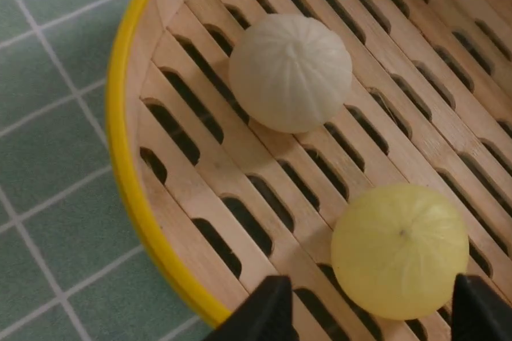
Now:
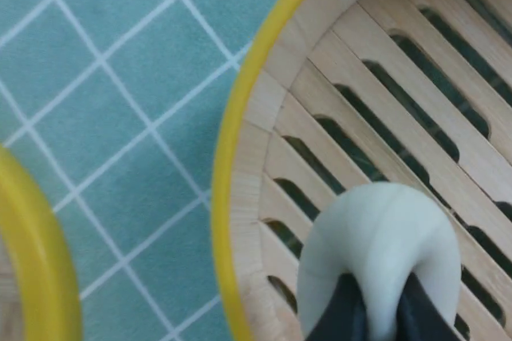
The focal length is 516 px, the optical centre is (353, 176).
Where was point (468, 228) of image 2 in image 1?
[325, 123]
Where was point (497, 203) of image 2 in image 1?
[347, 106]
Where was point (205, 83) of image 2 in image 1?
[100, 2]
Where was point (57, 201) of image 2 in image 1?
out of view
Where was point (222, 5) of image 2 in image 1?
out of view
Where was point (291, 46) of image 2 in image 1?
out of view
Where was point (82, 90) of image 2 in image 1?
out of view
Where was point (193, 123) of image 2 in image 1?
[81, 32]
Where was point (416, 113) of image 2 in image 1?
hidden
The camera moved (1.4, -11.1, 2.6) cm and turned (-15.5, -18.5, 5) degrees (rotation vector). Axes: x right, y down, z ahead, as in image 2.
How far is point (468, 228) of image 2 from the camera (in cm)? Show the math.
Match in image 1: (325, 123)
Lens distortion: small
Without the rotation = (325, 123) rotated by (15.5, 18.5, -5) degrees = (488, -36)
Disparity in y = -36 − 228 = -264 px
Pixels from centre = -36 − 176 = -212 px
Depth = (focal length × move down − pixels from centre × move ahead) / disparity = (516 × (-11.1) − (-212) × 2.6) / (-264) = (-5727.6 − (-551.2)) / (-264) = -5176.4 / (-264) = 19.6 cm
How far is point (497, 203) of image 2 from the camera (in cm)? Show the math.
Match in image 1: (347, 106)
Lens distortion: small
Without the rotation = (347, 106) rotated by (15.5, 18.5, -5) degrees = (513, -61)
Disparity in y = -61 − 203 = -264 px
Pixels from centre = -61 − 176 = -237 px
Depth = (focal length × move down − pixels from centre × move ahead) / disparity = (516 × (-11.1) − (-237) × 2.6) / (-264) = (-5727.6 − (-616.2)) / (-264) = -5111.4 / (-264) = 19.4 cm
